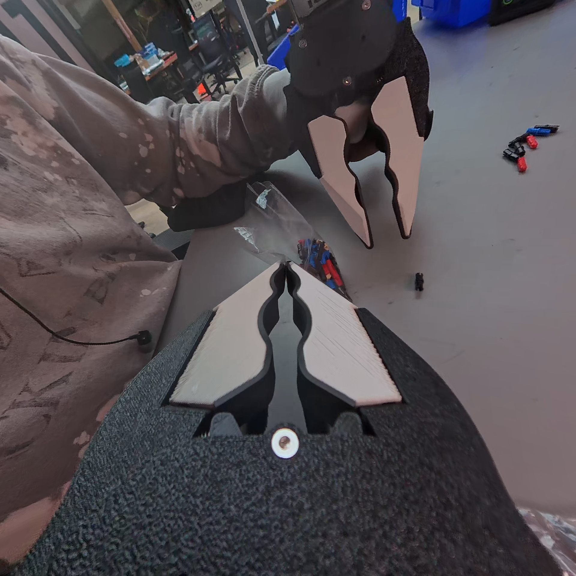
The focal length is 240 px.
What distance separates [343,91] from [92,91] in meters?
0.307

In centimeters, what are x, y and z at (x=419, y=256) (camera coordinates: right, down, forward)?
(10.6, -2.5, 19.4)

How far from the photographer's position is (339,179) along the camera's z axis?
17.8 cm

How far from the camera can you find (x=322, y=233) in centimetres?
25.8

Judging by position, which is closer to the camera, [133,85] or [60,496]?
[60,496]

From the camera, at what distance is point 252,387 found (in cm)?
6.7

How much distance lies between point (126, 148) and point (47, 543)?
1.238 feet

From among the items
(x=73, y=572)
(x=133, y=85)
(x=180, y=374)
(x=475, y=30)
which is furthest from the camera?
(x=133, y=85)

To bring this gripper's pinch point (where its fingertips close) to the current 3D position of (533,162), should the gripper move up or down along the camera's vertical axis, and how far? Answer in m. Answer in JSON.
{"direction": "up", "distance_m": 0.091}

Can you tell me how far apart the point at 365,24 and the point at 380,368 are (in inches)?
8.38

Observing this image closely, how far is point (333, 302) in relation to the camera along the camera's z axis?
0.100 m

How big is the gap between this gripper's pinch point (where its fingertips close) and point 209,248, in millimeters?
212

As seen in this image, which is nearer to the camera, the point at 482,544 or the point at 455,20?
the point at 482,544

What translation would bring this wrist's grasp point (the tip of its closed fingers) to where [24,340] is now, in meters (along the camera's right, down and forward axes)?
(-0.184, 0.051, 0.016)

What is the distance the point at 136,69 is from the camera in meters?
2.566

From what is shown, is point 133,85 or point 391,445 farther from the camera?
point 133,85

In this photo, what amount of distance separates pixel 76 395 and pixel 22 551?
0.148m

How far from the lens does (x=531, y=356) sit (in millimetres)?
132

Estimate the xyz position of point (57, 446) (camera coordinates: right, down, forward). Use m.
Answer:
(-0.169, 0.116, 0.177)

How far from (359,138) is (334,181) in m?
0.065

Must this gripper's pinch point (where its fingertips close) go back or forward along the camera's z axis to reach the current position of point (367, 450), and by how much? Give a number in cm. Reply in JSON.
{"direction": "back", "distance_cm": 10.2}

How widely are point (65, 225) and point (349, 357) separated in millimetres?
254

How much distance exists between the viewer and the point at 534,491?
105 mm

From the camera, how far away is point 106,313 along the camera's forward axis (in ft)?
0.730

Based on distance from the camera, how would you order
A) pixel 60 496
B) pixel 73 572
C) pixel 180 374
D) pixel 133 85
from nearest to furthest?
pixel 73 572 → pixel 180 374 → pixel 60 496 → pixel 133 85

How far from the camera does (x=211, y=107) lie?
12.32 inches

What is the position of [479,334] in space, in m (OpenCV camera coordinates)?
(0.117, 0.028, 0.147)
